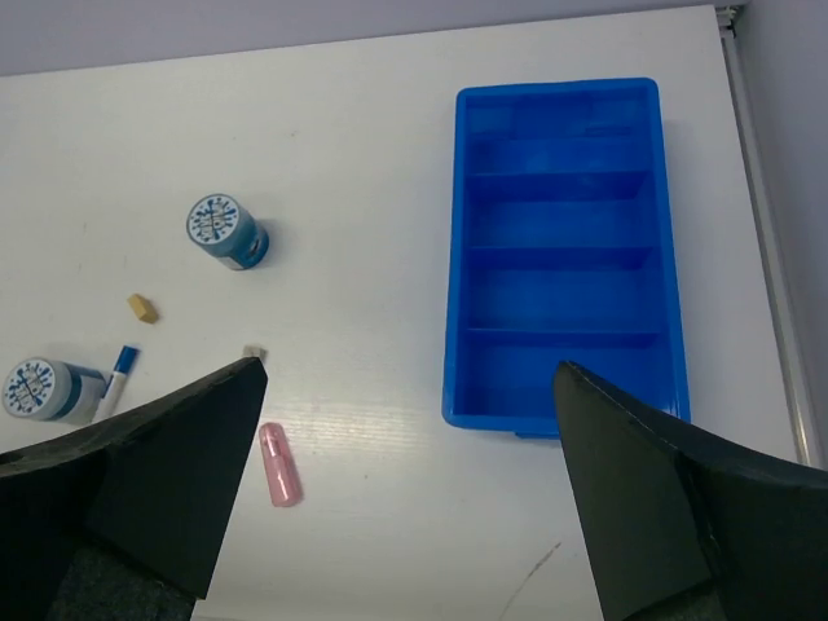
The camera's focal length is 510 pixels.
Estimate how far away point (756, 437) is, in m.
0.47
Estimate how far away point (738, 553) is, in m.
0.06
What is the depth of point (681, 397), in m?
0.41
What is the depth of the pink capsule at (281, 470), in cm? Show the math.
Real size: about 8.6 cm
Edge pixels: (271, 422), (289, 506)
Apparent size = sqrt((289 - 271)^2 + (506 - 422)^2) = 86 px
Distance from the camera = focal length * real size / apparent size = 510 * 8.6 / 86 = 51.0 cm
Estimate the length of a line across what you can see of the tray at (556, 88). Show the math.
Real size: about 19.8 cm
Edge pixels: (449, 267), (673, 253)
Apparent size = sqrt((673 - 449)^2 + (267 - 253)^2) = 224 px
